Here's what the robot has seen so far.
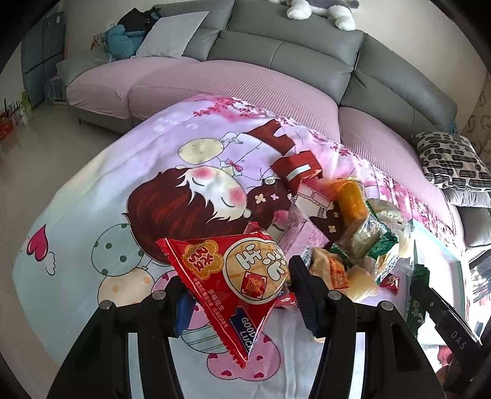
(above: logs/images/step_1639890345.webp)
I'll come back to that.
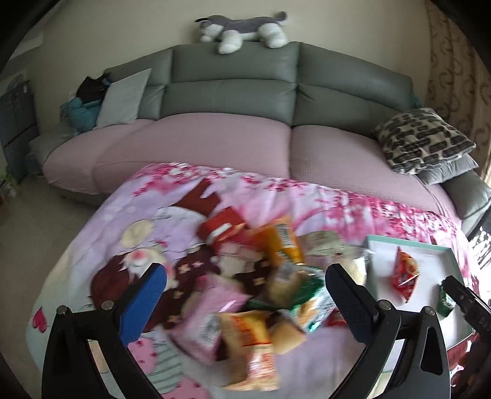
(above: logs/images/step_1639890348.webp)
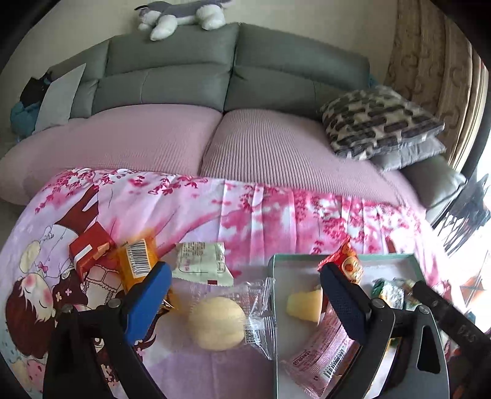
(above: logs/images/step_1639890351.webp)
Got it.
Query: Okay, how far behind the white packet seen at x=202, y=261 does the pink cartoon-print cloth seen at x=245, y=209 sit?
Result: 117 millimeters.
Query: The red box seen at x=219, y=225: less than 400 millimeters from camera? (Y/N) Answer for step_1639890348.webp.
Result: Y.
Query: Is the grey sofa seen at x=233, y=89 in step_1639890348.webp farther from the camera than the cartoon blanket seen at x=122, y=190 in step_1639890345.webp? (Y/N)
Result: Y.
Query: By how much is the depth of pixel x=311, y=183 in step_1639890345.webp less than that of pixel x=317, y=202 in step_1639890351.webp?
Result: 57 millimeters.
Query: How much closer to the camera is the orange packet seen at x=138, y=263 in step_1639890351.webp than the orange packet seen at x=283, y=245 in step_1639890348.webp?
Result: 77 millimeters.
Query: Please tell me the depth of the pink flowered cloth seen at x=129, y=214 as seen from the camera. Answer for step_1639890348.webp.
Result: 318 millimeters.
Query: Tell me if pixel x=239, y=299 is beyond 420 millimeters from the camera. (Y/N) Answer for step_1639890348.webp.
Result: N.
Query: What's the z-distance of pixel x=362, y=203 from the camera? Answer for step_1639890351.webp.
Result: 365 millimeters.
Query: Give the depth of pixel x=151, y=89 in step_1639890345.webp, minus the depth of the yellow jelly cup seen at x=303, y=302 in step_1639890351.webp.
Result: 325 millimeters.
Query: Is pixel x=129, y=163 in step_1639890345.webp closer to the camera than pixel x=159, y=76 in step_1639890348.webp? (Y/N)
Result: Y.
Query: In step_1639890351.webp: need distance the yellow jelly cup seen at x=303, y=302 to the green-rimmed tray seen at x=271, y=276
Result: 46 millimeters.
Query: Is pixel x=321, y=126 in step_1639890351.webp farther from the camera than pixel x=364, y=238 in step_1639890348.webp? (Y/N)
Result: Y.
